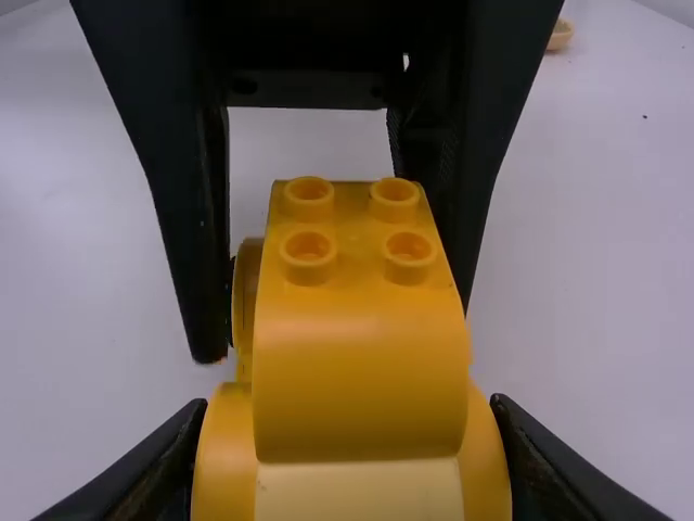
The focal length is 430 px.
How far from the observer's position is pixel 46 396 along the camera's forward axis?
11.2 cm

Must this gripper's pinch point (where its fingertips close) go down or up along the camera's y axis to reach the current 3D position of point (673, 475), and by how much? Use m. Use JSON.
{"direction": "down", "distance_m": 0.018}

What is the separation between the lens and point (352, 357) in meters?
0.066

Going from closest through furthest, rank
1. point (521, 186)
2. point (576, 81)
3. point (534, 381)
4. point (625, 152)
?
point (534, 381), point (521, 186), point (625, 152), point (576, 81)

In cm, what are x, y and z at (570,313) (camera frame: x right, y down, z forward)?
(7.5, 1.6, 14.3)

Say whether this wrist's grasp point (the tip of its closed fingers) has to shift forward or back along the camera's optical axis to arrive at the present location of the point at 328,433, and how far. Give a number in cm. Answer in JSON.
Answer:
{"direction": "back", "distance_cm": 2.8}

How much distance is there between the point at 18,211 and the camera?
169mm

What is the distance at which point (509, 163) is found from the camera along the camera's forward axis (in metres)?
0.216

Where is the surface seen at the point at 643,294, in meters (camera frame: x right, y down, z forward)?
(0.106, 0.010, 0.151)

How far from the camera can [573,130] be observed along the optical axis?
0.816 ft

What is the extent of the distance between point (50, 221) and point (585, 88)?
33.5cm

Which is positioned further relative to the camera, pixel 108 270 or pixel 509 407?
pixel 108 270

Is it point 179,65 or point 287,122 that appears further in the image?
point 287,122

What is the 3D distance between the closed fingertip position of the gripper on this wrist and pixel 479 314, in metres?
0.066

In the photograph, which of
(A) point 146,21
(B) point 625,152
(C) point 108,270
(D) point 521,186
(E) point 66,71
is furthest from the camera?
(E) point 66,71

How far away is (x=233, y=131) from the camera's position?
226 mm

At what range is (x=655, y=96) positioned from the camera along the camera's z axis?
29.7cm

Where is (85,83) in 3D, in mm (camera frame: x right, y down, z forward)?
(-166, -115, 265)

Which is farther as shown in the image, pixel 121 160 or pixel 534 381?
pixel 121 160

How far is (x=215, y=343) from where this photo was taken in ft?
0.320

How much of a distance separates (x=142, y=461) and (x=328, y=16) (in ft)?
0.346

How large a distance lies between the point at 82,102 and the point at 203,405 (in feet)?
0.776

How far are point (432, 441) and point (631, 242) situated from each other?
0.151 meters

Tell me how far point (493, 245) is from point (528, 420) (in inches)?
3.84

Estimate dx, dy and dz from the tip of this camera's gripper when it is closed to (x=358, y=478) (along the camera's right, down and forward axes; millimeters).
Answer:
(1, -1, -27)

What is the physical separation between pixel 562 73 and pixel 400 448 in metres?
0.345

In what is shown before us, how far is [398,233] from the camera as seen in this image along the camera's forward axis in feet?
0.254
